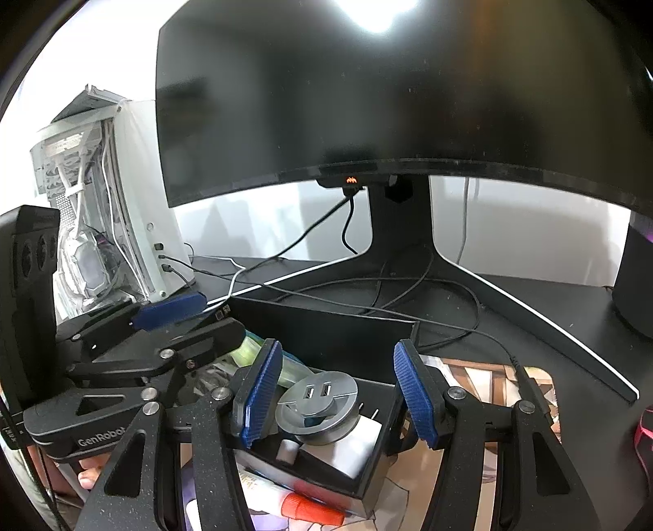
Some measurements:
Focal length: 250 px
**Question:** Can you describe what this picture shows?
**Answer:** A black gripper with blue-padded fingers reaches toward a black box of small items on a dark desk, with loose cables, a large curved screen and a white computer case behind it.

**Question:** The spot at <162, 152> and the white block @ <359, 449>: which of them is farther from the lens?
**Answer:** the spot at <162, 152>

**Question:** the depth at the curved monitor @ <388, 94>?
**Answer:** 5.5 inches

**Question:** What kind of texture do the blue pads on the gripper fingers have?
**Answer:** Ridged, with fine lines

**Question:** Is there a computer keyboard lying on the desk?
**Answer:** No, there is no keyboard in view on the desk.

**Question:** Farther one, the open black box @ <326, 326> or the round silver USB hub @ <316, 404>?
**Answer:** the open black box

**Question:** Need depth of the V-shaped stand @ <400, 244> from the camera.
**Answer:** 13.8 inches

